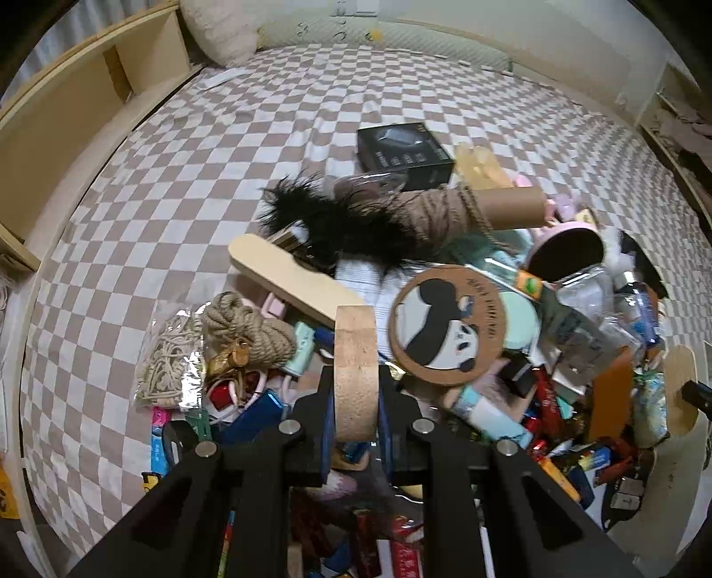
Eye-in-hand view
range to the spot at pixel 293,125 ... 0.373 m
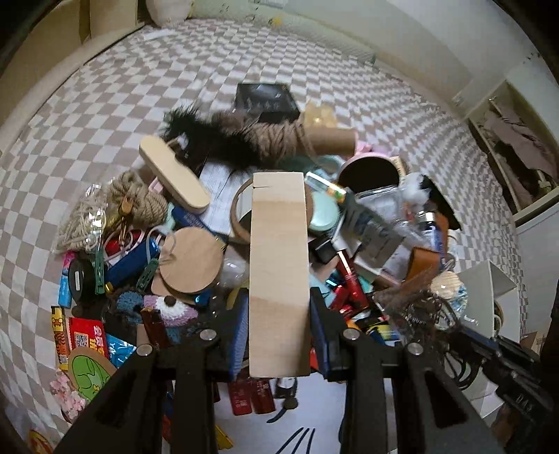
range to the spot at pixel 339,365 ... 0.065 m
